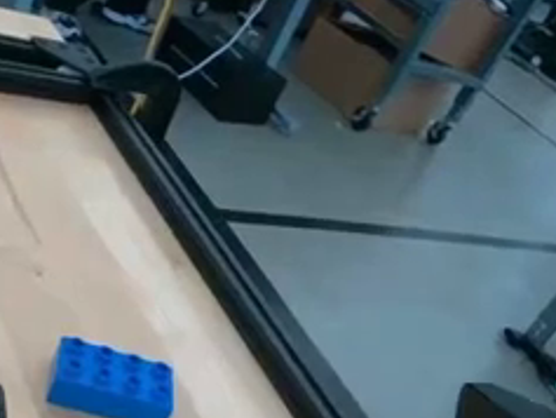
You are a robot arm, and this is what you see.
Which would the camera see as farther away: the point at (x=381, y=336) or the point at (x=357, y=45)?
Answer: The point at (x=357, y=45) is more distant.
